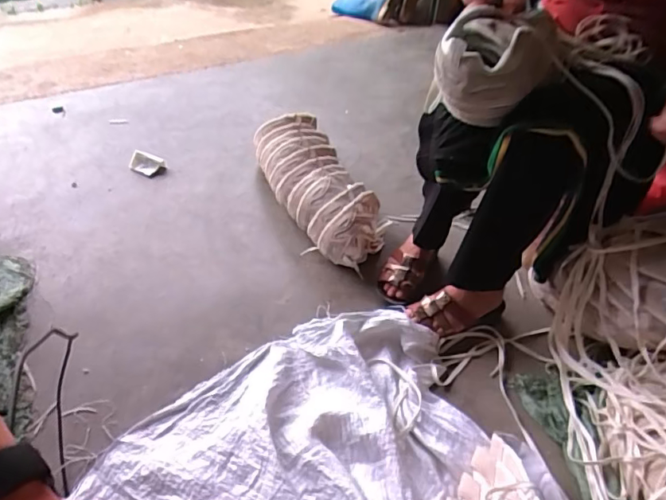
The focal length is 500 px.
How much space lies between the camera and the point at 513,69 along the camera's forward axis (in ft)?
2.275

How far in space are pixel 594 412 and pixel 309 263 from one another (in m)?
0.623

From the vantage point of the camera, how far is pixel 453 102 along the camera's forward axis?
2.534 ft

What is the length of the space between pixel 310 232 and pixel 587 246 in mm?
551

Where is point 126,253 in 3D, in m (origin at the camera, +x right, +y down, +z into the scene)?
(-0.467, 0.008, 1.113)

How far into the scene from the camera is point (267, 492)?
772 millimetres

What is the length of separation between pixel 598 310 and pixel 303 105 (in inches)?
42.34

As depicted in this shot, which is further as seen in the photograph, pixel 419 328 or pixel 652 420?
pixel 419 328

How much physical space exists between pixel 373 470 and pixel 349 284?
0.418m

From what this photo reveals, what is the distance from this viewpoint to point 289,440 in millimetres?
831

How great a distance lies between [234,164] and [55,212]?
0.477 meters

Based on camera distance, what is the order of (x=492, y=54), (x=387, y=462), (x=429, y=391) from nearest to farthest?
(x=492, y=54), (x=387, y=462), (x=429, y=391)

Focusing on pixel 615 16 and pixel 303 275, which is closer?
pixel 615 16

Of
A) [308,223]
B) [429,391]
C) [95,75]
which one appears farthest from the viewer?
[95,75]

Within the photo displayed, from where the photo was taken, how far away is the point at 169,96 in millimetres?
1575

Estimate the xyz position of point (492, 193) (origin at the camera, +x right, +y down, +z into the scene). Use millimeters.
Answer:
(264, -93, 850)

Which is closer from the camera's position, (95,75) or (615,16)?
(615,16)

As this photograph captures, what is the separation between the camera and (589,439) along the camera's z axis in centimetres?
84.2

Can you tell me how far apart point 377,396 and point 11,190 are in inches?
39.84

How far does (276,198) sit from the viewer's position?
1.269 metres

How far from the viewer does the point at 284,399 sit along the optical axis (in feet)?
2.889

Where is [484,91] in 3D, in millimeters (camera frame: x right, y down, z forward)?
(210, -219, 709)

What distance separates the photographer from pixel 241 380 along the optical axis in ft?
2.998
